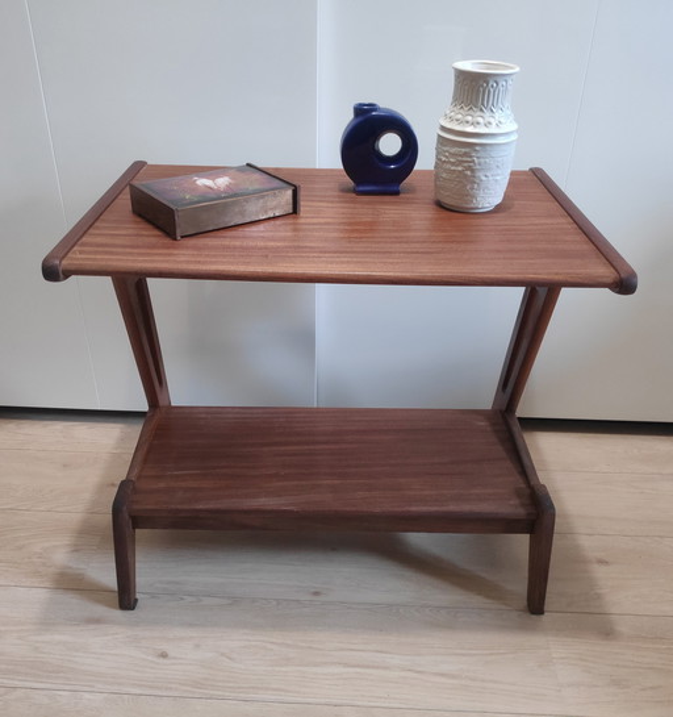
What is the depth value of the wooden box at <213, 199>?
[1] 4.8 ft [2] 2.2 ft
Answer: 1
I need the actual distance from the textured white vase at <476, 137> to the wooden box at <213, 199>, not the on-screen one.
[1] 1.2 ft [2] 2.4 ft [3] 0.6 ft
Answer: 1
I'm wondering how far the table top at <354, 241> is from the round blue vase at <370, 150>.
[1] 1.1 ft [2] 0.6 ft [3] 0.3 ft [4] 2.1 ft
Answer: 2
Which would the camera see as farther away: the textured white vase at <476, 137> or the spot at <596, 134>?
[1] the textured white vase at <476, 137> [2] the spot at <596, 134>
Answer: 2
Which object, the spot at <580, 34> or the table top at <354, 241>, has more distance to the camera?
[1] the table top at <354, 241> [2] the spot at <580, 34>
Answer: 2
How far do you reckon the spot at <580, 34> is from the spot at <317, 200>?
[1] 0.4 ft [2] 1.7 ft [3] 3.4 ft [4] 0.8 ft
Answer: 2
